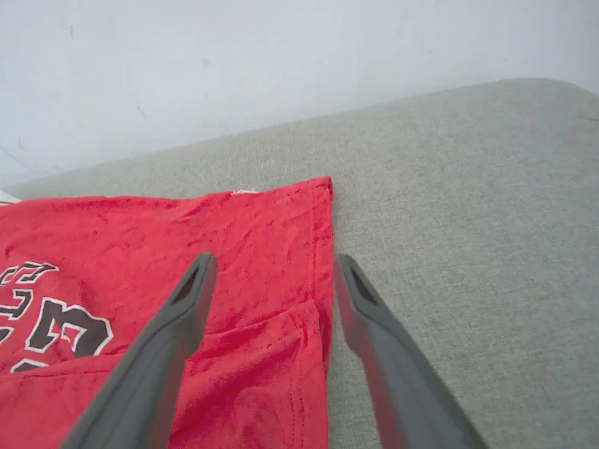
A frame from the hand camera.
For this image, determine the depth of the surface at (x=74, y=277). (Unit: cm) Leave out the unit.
23.2
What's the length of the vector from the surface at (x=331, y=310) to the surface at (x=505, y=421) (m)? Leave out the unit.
0.102
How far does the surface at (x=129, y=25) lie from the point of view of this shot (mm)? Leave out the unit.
373
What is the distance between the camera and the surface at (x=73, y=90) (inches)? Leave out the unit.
16.7
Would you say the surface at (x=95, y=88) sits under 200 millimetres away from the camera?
Nope
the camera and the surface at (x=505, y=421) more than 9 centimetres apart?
Yep
